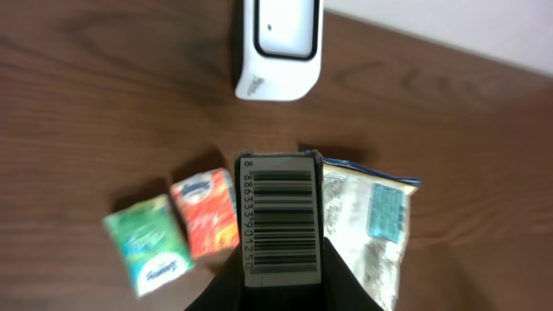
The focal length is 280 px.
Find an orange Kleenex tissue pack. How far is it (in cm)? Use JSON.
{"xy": [204, 198], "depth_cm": 26.1}
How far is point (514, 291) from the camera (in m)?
0.48
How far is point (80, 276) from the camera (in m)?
0.24
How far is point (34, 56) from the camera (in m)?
0.25
